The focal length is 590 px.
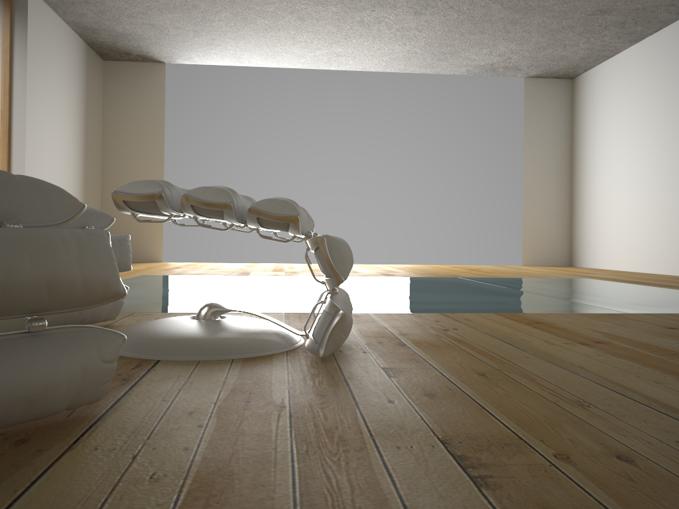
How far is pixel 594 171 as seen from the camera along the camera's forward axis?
7124mm

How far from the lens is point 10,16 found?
5005 millimetres

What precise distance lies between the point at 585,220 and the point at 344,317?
263 inches

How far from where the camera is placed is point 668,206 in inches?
226

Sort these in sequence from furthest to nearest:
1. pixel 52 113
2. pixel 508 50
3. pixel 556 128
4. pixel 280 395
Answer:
pixel 556 128, pixel 508 50, pixel 52 113, pixel 280 395

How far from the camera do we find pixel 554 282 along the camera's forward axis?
4.43 metres

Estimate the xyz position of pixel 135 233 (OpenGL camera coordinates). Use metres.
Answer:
(-2.49, 0.04, -7.17)

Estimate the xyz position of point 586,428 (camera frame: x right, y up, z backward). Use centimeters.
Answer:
(38, -30, -91)

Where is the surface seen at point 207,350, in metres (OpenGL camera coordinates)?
(-0.32, -0.27, -1.41)

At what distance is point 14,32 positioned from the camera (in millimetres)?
5041

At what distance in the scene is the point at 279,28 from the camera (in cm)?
598

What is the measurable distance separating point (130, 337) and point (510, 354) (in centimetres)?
98

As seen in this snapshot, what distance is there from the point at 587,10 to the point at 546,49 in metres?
1.09

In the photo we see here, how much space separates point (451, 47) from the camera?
21.3 ft

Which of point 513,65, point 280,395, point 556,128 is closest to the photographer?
point 280,395

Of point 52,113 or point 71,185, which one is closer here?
point 52,113

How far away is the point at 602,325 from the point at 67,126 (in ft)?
18.3

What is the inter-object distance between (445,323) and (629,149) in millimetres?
5286

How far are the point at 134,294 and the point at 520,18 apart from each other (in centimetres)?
452

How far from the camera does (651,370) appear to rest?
1345 millimetres

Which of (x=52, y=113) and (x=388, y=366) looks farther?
(x=52, y=113)

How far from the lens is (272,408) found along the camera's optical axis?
998 millimetres

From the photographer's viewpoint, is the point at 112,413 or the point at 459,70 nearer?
the point at 112,413
